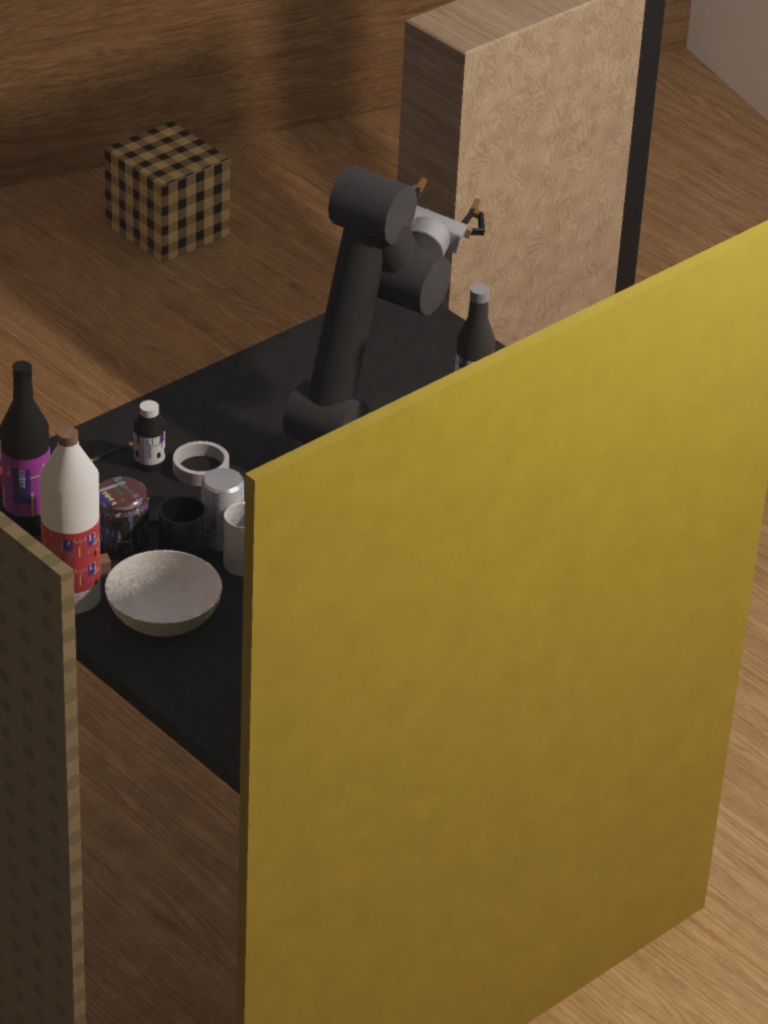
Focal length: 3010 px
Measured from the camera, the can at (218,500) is 4.68 meters away.
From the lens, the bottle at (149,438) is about 4.86 meters away.
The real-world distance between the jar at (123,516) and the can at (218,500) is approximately 0.15 meters.
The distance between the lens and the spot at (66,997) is 4.27 meters.
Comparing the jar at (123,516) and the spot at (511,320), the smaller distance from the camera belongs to the jar at (123,516).
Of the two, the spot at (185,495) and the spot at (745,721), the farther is the spot at (745,721).
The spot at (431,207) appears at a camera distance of 5.54 meters.
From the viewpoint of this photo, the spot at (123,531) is 4.69 meters away.
